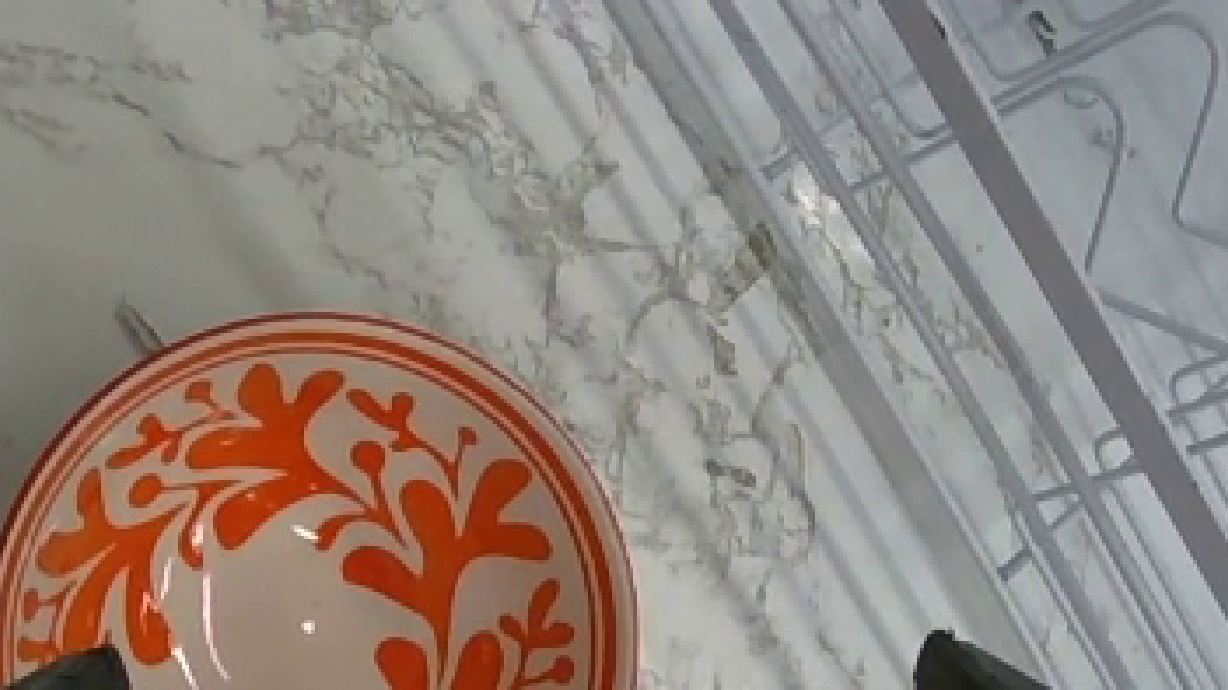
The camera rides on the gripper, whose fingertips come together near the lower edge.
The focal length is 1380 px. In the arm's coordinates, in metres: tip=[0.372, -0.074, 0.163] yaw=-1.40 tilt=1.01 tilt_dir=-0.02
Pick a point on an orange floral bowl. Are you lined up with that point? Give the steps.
Orange floral bowl: at (344, 551)
Going straight down, the gripper lands at: (326, 663)
Error right in the picture ≈ 0.003 m
Error up in the picture ≈ 0.023 m
Picture right, in the arm's axes = (cos(yaw), sin(yaw)) = (cos(-1.40), sin(-1.40)) = (0.170, -0.985)
Picture up, in the arm's axes = (-sin(yaw), cos(yaw)) = (0.985, 0.170)
Move = error right × picture right + error up × picture up = 0.003 × (0.170, -0.985) + 0.023 × (0.985, 0.170) = (0.023, 0.001) m
Goal = tip + move = (0.372, -0.074) + (0.023, 0.001) = (0.395, -0.073) m
Distance to move = √(0.023² + 0.001²) = 0.023 m
Lined up (within 0.02 m)? 0.023 ≥ 0.02, so no
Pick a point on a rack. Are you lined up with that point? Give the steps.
Rack: at (1145, 36)
Going straight down, the gripper lands at: (326, 663)
Error right in the picture ≈ 0.230 m
Error up in the picture ≈ 0.172 m
Picture right, in the arm's axes = (cos(yaw), sin(yaw)) = (cos(-1.40), sin(-1.40)) = (0.170, -0.985)
Picture up, in the arm's axes = (-sin(yaw), cos(yaw)) = (0.985, 0.170)
Move = error right × picture right + error up × picture up = 0.230 × (0.170, -0.985) + 0.172 × (0.985, 0.170) = (0.209, -0.197) m
Goal = tip + move = (0.372, -0.074) + (0.209, -0.197) = (0.581, -0.271) m
Distance to move = √(0.209² + (-0.197)²) = 0.287 m
Lined up (within 0.02 m)? 0.287 ≥ 0.02, so no
